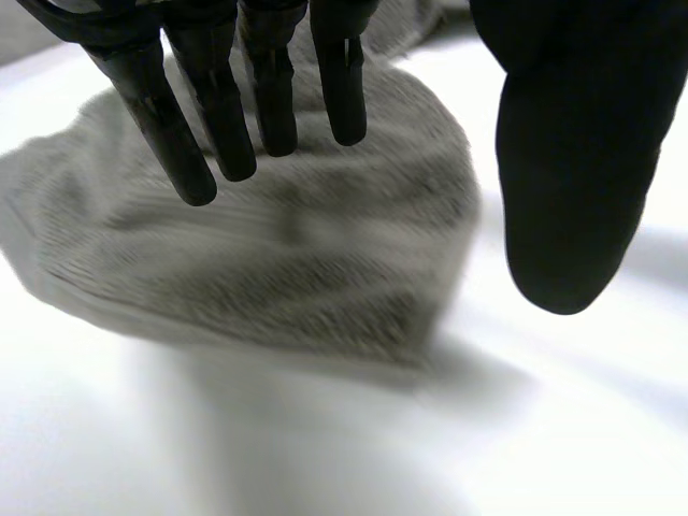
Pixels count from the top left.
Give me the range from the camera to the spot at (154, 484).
167 millimetres.
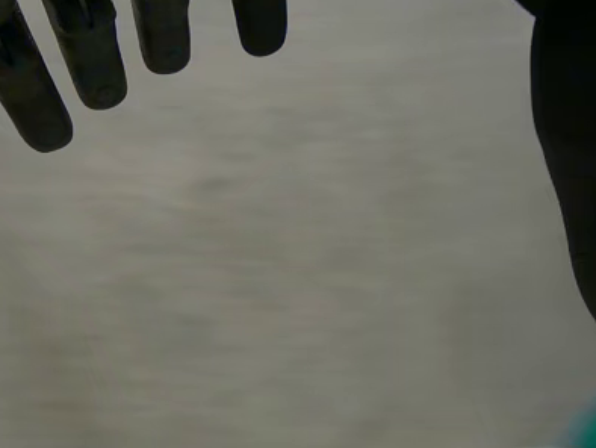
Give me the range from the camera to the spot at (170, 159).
807 millimetres.
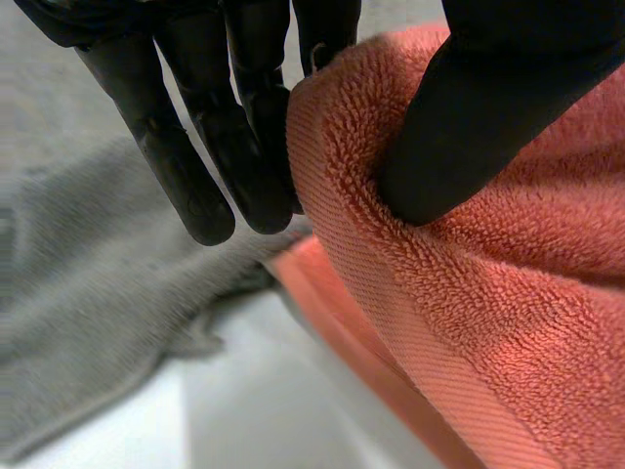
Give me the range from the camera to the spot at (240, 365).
225 millimetres.
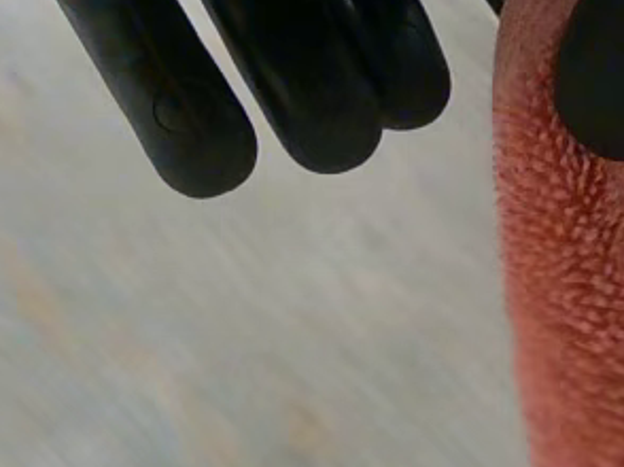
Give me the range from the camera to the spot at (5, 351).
609 millimetres.
